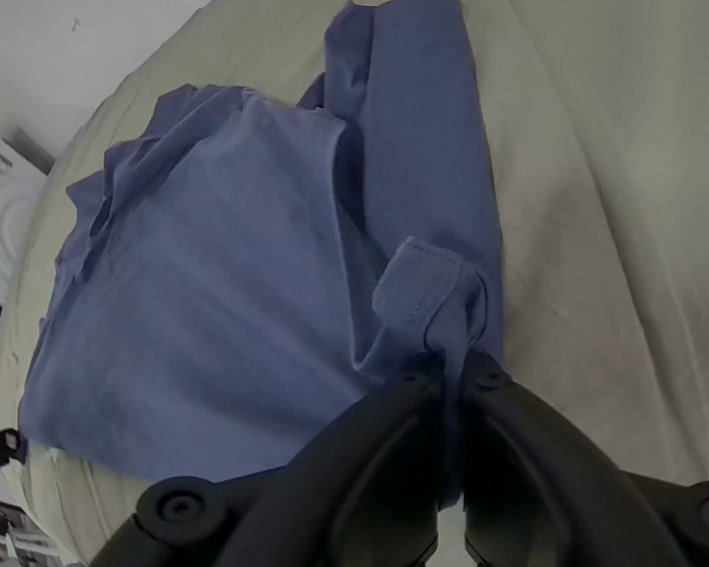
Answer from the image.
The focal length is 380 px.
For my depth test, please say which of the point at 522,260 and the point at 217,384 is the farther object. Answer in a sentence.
Given the point at 522,260 and the point at 217,384, the farther one from the lens is the point at 217,384.
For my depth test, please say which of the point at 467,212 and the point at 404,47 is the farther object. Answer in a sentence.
Given the point at 467,212 and the point at 404,47, the farther one from the lens is the point at 404,47.
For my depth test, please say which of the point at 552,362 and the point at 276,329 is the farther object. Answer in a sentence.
Given the point at 552,362 and the point at 276,329, the farther one from the lens is the point at 276,329.
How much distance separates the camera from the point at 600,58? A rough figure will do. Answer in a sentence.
The image puts the point at 600,58 at a depth of 5 inches.
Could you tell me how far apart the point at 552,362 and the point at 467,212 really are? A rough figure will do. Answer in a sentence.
In the real scene, the point at 552,362 and the point at 467,212 are separated by 3 inches, point to point.
